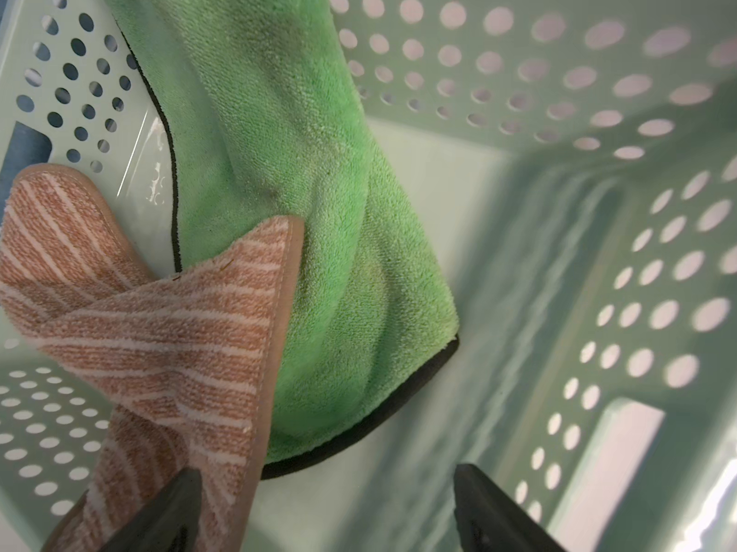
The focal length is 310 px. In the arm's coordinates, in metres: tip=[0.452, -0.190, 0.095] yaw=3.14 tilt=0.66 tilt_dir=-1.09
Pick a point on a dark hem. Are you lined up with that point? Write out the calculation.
Dark hem: at (400, 397)
Spot straight below the gripper: (371, 410)
Gap right in the picture: about 0.014 m
Gap up in the picture: about 0.007 m
Picture right, in the arm's axes = (cos(yaw), sin(yaw)) = (cos(3.14), sin(3.14)) = (-1.000, 0.002)
Picture up, in the arm's axes = (-sin(yaw), cos(yaw)) = (-0.002, -1.000)
Move = gap right * picture right + gap up * picture up = 0.014 * (-1.000, 0.002) + 0.007 * (-0.002, -1.000) = (-0.014, -0.007) m
Target = tip + move = (0.452, -0.190) + (-0.014, -0.007) = (0.438, -0.197) m
Distance to move = sqrt((-0.014)^2 + (-0.007)^2) = 0.016 m
Lined up (within 0.02 m)? 0.016 < 0.02, so yes
